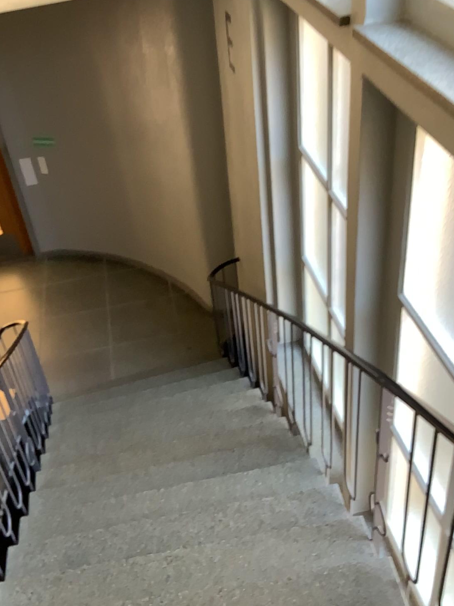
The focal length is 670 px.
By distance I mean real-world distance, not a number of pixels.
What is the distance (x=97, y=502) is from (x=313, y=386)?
133cm

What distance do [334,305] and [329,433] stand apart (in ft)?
3.07

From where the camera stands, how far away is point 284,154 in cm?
436

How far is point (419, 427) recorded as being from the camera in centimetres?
220

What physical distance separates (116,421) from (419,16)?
11.8 ft

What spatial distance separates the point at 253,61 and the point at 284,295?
1625 mm

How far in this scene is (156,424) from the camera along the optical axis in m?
4.76

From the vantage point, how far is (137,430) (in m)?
4.69

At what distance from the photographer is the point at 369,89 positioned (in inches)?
97.8

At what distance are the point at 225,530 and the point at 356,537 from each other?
0.60 m

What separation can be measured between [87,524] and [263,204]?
2484 mm

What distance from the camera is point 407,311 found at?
2.98 metres

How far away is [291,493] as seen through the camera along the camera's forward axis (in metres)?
3.43

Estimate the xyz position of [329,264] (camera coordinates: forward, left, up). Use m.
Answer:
(4.12, -0.62, 0.23)

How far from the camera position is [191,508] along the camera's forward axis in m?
3.37

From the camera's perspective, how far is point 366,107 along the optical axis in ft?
8.41

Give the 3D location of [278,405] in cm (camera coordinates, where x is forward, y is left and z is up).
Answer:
(459, -35, -70)

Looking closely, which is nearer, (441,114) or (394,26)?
(441,114)

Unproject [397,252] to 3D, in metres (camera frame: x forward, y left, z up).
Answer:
(2.88, -0.73, 0.22)
